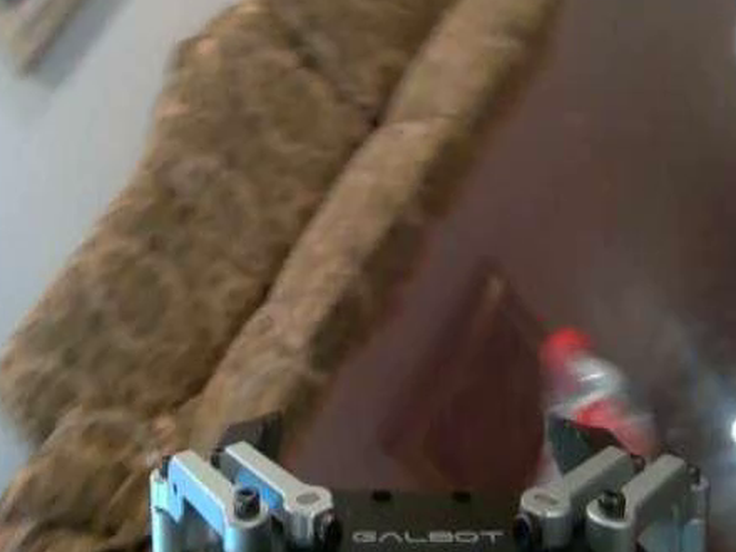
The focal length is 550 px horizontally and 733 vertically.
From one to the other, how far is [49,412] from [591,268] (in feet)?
5.47

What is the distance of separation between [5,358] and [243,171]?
2.663 feet

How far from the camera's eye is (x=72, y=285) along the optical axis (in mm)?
1659

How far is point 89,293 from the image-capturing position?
65.26 inches

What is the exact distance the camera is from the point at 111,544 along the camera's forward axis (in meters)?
1.26

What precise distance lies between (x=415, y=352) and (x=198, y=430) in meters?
1.01

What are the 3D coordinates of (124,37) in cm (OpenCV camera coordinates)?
(-83.6, -61.4, 185.5)

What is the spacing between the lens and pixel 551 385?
1.423 feet

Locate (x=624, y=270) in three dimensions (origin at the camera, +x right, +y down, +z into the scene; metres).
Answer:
(0.206, -0.004, 0.431)

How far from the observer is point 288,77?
5.623ft

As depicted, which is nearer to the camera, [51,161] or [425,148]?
[425,148]

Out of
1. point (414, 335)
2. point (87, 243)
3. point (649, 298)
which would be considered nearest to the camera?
point (649, 298)

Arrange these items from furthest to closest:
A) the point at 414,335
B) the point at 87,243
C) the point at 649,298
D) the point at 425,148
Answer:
the point at 87,243
the point at 425,148
the point at 414,335
the point at 649,298

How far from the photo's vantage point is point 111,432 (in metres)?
1.45

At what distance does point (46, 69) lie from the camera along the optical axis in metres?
1.80

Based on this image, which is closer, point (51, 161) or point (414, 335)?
point (414, 335)

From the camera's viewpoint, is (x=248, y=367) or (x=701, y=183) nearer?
(x=701, y=183)

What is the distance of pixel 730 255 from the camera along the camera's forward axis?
35.7 cm

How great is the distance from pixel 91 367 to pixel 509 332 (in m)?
1.50

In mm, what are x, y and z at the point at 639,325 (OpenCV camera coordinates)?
(198, 27, 391)

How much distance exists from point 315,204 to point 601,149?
122.9 centimetres

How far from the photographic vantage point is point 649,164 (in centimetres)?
47.5

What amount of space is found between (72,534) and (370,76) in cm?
123.5
